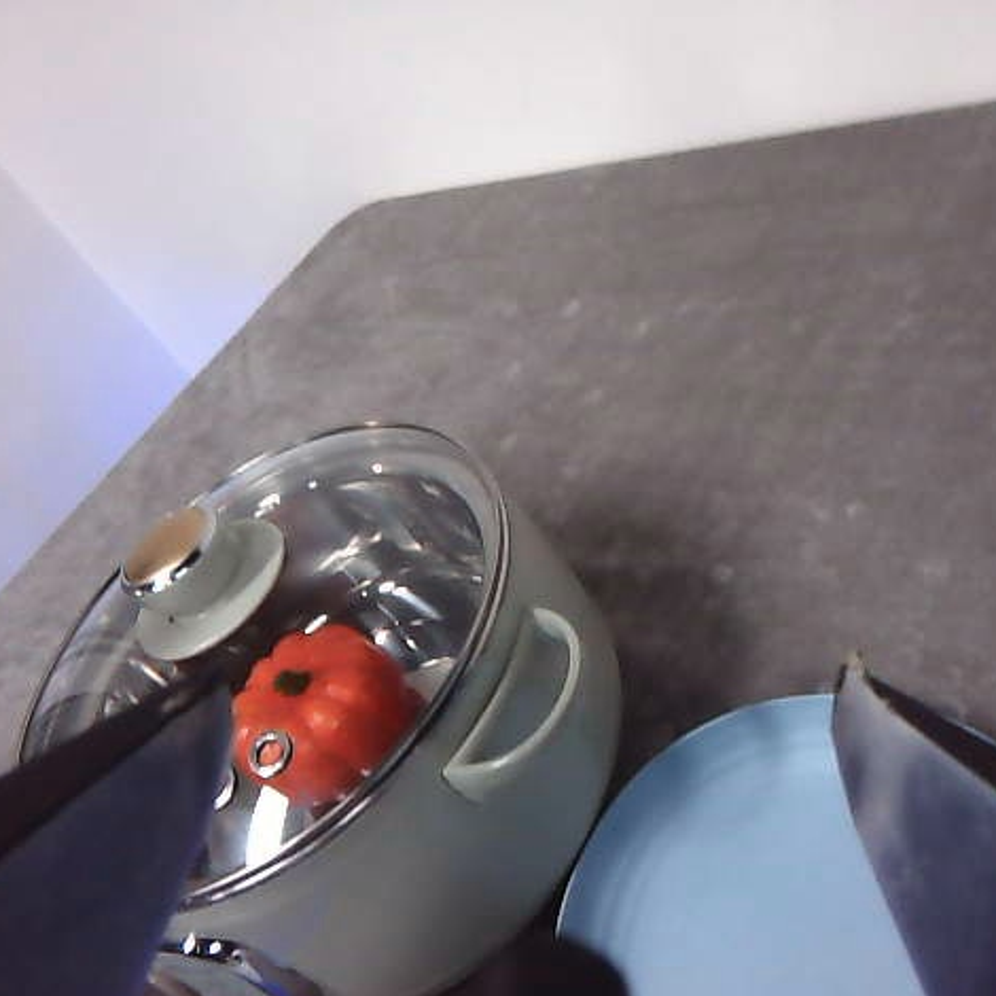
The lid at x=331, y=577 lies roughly 37.6 centimeters from the fingertips.
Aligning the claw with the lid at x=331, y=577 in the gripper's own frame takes 10.4 centimeters to the left and 14.2 centimeters down.
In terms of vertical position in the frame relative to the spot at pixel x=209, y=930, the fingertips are further up.
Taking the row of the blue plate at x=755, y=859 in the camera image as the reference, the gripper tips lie above it.
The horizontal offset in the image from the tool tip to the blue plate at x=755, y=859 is 1.9 centimeters to the right.
